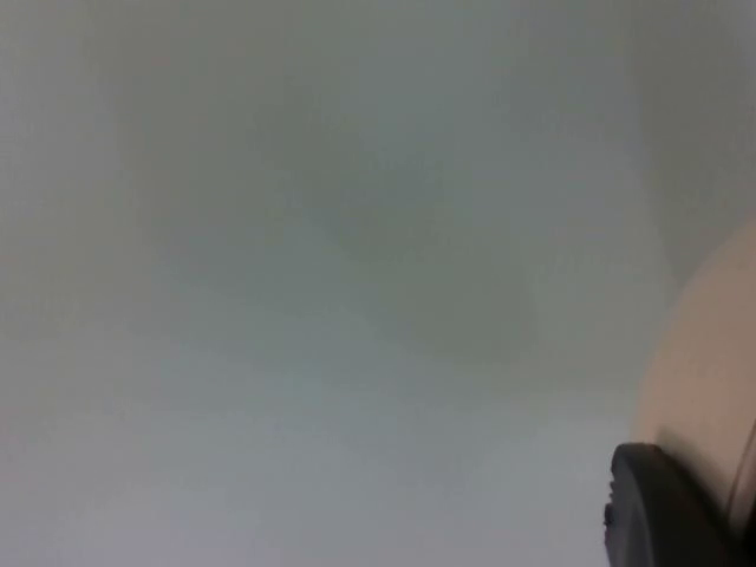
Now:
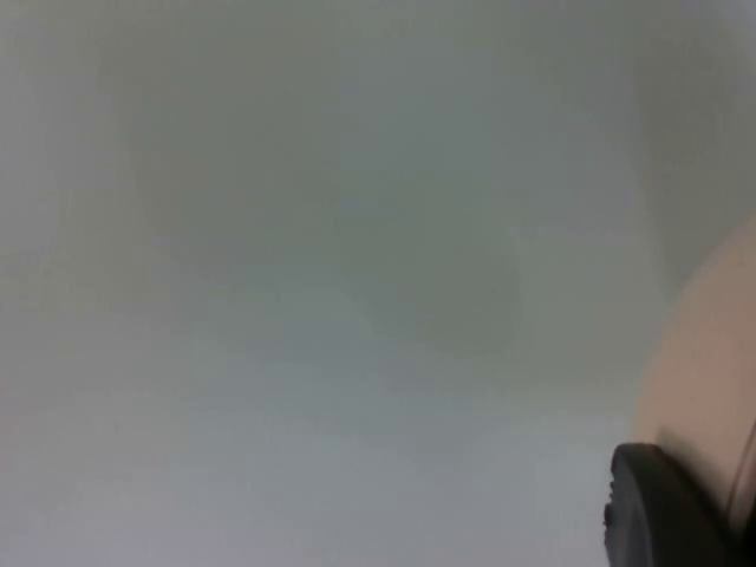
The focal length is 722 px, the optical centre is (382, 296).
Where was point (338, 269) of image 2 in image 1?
[342, 258]
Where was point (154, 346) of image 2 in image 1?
[158, 336]
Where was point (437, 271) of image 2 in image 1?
[442, 259]
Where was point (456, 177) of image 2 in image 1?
[461, 165]
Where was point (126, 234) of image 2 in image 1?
[130, 224]
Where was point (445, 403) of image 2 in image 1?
[451, 392]
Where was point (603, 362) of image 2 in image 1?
[609, 350]
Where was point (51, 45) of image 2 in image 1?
[52, 34]
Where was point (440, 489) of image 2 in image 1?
[446, 478]
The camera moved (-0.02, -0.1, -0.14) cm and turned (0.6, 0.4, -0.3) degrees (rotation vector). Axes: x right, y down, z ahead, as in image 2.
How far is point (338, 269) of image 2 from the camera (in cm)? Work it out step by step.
Same point in image 1: (342, 258)
Lens distortion: small
With the camera's turn undone = (342, 258) rotated by (-0.6, -0.4, 0.3) degrees = (337, 265)
Disparity in y = 265 - 269 = -4 px, too small to triangulate
Depth by eye ≈ 24.0 cm
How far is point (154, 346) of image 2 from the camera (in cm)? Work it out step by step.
Same point in image 1: (158, 336)
Lens distortion: small
With the camera's turn undone = (158, 336) rotated by (-0.6, -0.4, 0.3) degrees = (152, 342)
Disparity in y = 342 - 346 = -4 px, too small to triangulate
Depth by eye ≈ 24.5 cm
